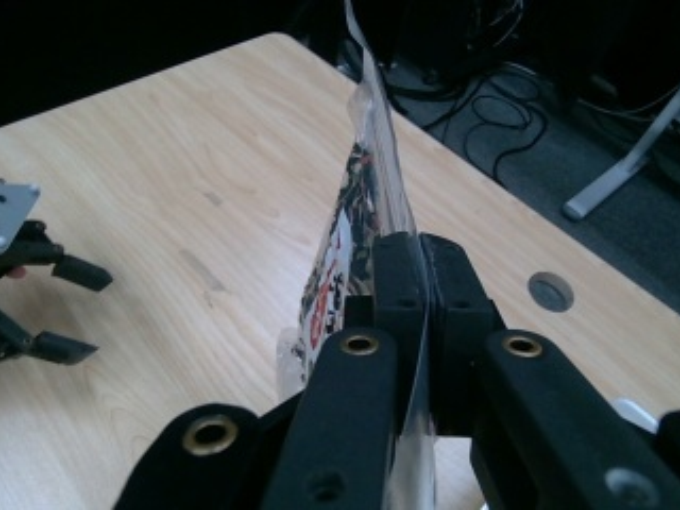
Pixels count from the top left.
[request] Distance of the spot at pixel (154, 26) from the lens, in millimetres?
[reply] around 1115 millimetres
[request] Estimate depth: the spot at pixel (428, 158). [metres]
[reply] around 0.565 metres
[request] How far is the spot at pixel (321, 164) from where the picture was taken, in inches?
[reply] around 21.4 inches
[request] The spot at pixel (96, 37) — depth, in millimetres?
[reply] around 1018 millimetres
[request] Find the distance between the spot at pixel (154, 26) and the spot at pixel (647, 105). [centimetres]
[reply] around 162.2 centimetres
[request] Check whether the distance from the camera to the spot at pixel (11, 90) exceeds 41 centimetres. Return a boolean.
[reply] true
